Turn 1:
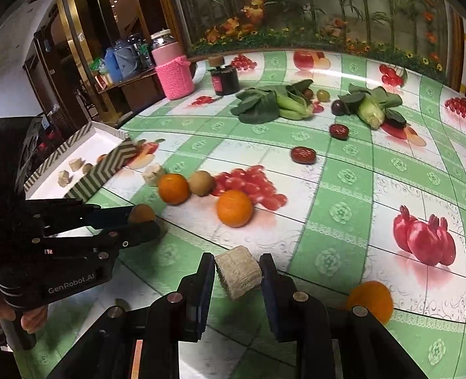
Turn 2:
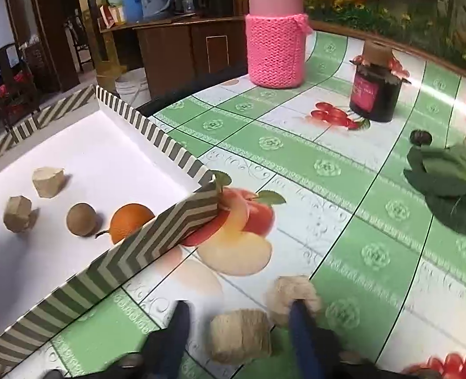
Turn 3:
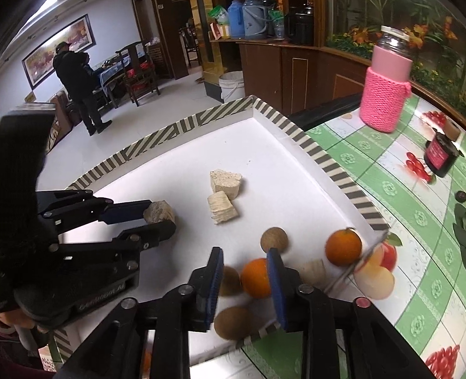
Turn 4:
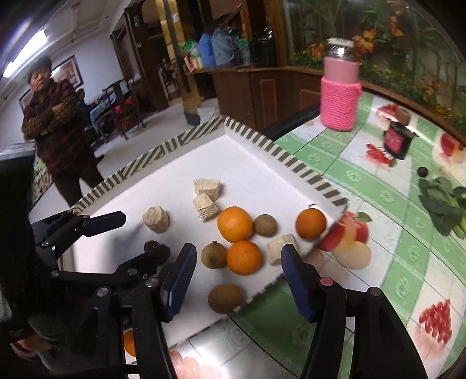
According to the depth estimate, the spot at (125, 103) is 202.8 centimeters from the camera.
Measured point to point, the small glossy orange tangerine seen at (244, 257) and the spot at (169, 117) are 310.5 centimeters apart.
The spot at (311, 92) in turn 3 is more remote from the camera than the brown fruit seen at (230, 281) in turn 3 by 102.5 centimeters.
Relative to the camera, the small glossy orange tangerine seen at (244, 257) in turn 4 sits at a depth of 14.0 centimeters.
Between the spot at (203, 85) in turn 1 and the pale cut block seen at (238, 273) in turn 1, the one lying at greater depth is the spot at (203, 85) in turn 1.
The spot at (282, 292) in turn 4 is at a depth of 14.1 centimeters.
